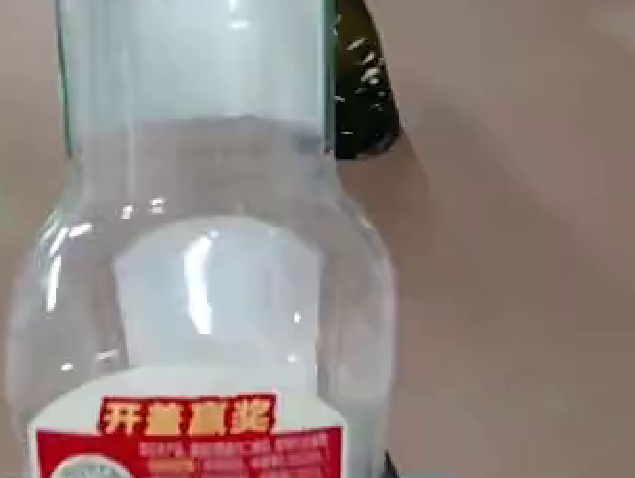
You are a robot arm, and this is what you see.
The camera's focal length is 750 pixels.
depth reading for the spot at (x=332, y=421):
9.7 cm
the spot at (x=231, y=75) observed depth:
9.9 cm
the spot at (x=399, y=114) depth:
78.7 cm
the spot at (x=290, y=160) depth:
10.3 cm
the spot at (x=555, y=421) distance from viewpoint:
48.5 cm
